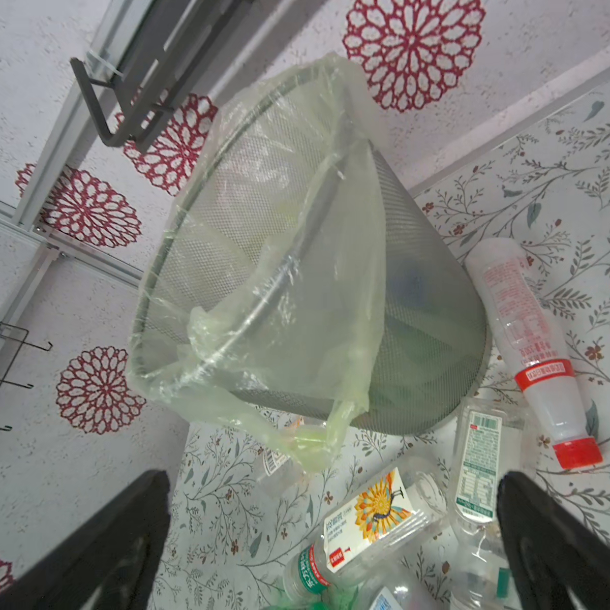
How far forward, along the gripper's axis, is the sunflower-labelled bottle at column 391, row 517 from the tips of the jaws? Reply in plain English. Roughly 12.5cm ahead of the tips.
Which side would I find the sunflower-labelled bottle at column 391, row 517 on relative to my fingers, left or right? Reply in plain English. Right for the sunflower-labelled bottle at column 391, row 517.
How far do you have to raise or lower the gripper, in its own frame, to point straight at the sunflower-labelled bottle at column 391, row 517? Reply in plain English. The sunflower-labelled bottle at column 391, row 517 is 21.1cm down.
